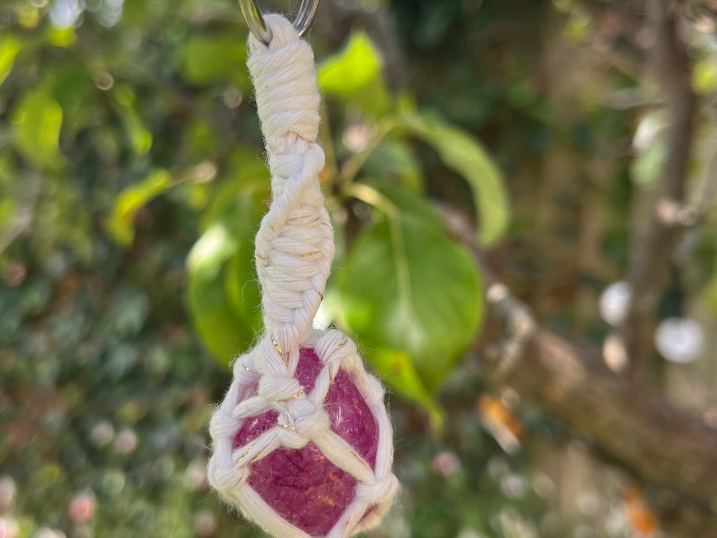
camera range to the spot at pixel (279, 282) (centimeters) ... 14.7
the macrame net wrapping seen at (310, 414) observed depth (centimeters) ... 14.0
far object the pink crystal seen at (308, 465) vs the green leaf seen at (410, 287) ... green leaf
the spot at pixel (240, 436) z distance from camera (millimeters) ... 145
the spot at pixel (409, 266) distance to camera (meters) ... 0.233
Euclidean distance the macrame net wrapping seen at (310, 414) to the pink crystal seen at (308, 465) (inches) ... 0.4
